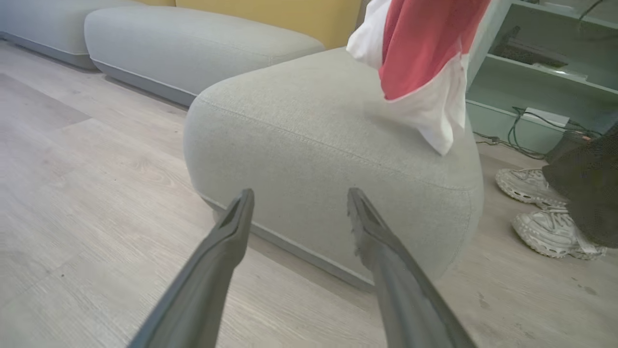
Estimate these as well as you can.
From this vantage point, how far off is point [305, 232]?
About 17.6 inches.
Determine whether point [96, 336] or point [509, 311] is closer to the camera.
Point [96, 336].
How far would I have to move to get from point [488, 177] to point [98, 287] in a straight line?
About 55.1 inches.
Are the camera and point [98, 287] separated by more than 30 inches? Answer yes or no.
No.
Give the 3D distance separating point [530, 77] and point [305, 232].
About 63.7 inches.
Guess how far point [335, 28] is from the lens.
About 45.6 inches.
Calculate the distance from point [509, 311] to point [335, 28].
About 49.5 inches.
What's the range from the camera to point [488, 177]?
About 41.3 inches.
